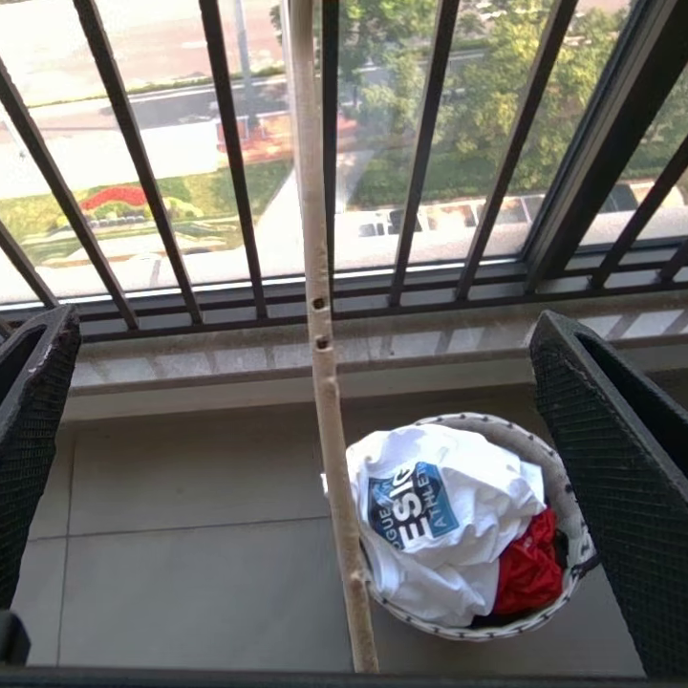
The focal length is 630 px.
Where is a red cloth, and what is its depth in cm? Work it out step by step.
Position in the image: (529, 572)
Edge pixels: (525, 613), (538, 514)
Size in pixels = √((538 − 525)² + (613 − 514)²) = 100 px
Real size ≈ 14.8 cm
Depth = focal length × real size / size in pixels = 630 × 14.8 / 100 = 93.2 cm
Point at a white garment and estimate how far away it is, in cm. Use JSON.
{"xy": [452, 506], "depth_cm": 92.1}
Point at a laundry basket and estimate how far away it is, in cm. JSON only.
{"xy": [480, 420], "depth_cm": 106.2}
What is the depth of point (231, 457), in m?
1.410
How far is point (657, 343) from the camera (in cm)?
118.0
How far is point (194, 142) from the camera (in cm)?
83.6
